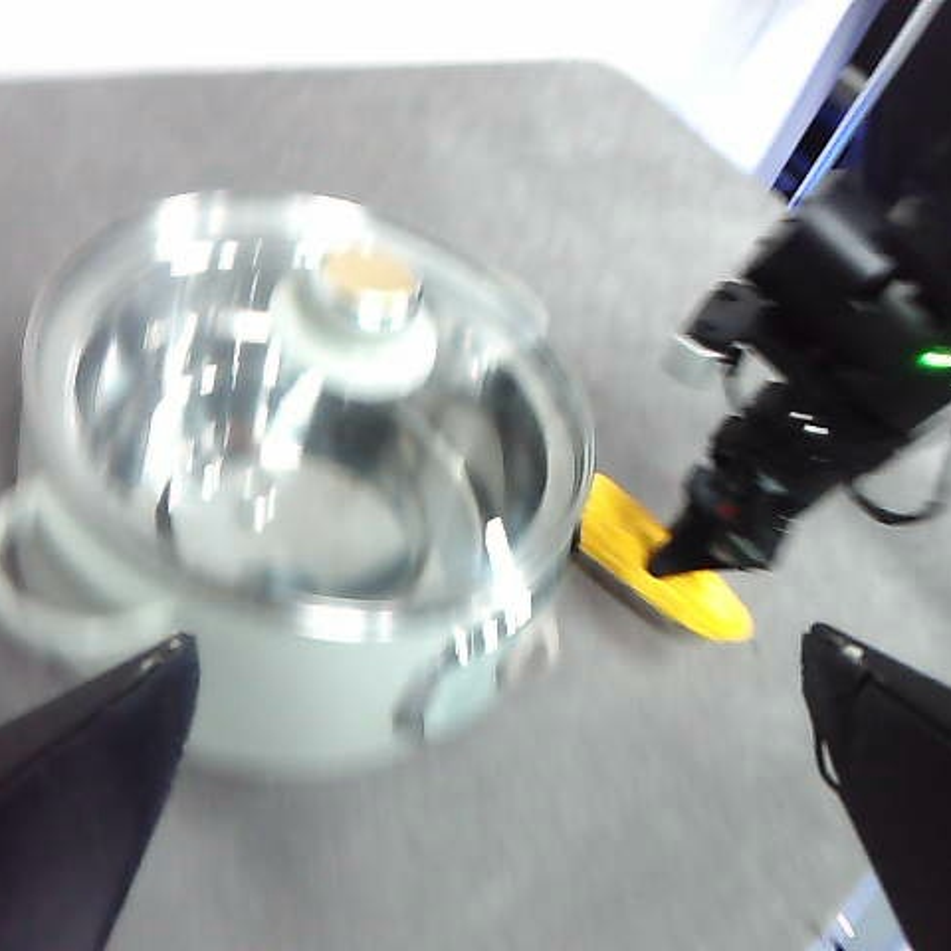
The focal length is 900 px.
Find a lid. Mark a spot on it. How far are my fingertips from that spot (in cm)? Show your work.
Where the fingertips would meet: pixel (501, 658), depth ≈ 13.3 cm
Lid: pixel (224, 454), depth ≈ 48.8 cm
Forward = object depth - fingertip depth = 48.8 - 13.3 = 35.5 cm
Right of the fingertips ≈ -15.0 cm
Down from the fingertips ≈ -3.9 cm
Total distance = sqrt(forward^2 + right^2 + down^2) = sqrt(35.5^2 + (-15.0)^2 + (-3.9)^2) = 38.7 cm
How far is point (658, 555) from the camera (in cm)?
51.1
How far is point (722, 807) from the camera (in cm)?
47.7
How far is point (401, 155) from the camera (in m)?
0.811
